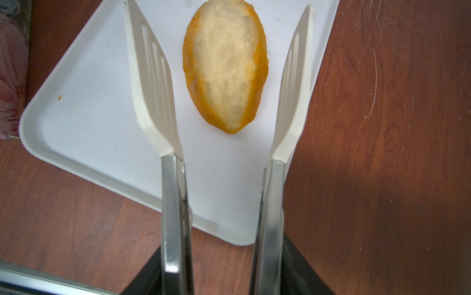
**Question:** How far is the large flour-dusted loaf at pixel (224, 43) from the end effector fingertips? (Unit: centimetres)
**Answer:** 14.7 centimetres

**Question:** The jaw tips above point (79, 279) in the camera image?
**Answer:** yes

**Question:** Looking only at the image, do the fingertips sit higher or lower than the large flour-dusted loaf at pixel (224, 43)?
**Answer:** lower

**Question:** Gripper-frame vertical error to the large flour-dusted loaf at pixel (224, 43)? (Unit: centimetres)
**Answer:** up by 9.7 centimetres

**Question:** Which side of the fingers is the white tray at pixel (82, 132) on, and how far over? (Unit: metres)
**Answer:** left by 0.150 metres

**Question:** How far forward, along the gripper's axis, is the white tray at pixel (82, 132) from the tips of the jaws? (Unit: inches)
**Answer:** 3.7 inches

